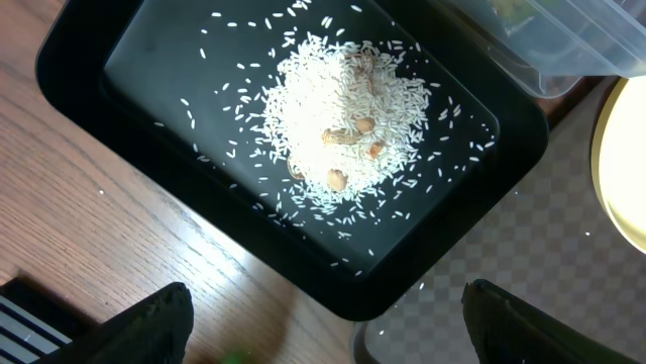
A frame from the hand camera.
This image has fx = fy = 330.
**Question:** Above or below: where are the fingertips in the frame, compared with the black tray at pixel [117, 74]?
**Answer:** below

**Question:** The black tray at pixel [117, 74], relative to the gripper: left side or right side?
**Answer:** left

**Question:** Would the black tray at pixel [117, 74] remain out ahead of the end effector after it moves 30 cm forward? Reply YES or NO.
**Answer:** NO

